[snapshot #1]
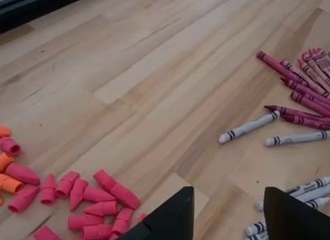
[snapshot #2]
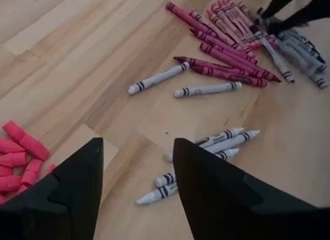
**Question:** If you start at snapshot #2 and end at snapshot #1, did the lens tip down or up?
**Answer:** Up.

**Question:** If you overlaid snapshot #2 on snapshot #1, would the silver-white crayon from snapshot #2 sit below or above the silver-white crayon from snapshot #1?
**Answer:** Above.

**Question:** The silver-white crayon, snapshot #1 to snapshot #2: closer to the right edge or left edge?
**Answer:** Left edge.

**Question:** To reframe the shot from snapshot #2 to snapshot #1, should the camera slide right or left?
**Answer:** Left.

